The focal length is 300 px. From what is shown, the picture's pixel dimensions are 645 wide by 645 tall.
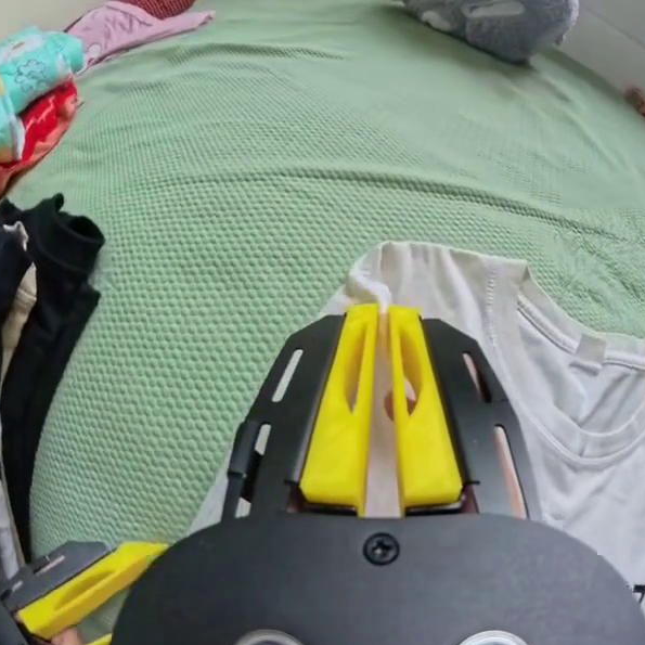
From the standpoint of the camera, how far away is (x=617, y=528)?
0.389ft

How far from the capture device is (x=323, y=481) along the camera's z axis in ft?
0.208

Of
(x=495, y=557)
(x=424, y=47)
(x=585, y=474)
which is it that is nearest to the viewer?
(x=495, y=557)

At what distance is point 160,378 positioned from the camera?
183 millimetres

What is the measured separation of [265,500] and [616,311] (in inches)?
12.52

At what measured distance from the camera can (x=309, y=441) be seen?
72 millimetres

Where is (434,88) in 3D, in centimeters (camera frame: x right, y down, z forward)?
(13.3, -31.9, 31.7)

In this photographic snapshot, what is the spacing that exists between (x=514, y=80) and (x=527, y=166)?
0.286m

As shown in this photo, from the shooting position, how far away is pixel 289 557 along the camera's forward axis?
0.151 ft

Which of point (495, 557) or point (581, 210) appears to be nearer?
point (495, 557)

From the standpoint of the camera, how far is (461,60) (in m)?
0.370

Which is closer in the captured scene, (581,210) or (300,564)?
(300,564)

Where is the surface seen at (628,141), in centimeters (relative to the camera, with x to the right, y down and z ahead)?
(57.1, -36.7, 31.7)

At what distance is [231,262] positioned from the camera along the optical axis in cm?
20.8

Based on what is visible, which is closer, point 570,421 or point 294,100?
point 570,421

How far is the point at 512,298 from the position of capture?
0.603ft

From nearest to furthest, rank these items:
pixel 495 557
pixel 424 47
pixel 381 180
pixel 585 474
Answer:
pixel 495 557 < pixel 585 474 < pixel 381 180 < pixel 424 47

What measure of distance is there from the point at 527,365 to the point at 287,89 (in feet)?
1.230

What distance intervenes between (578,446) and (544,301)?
11.0 cm

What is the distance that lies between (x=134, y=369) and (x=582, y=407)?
30.8cm

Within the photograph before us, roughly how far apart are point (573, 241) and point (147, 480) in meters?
0.410

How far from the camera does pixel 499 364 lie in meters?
0.172

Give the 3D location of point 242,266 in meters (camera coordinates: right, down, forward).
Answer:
(-0.056, -0.038, 0.207)
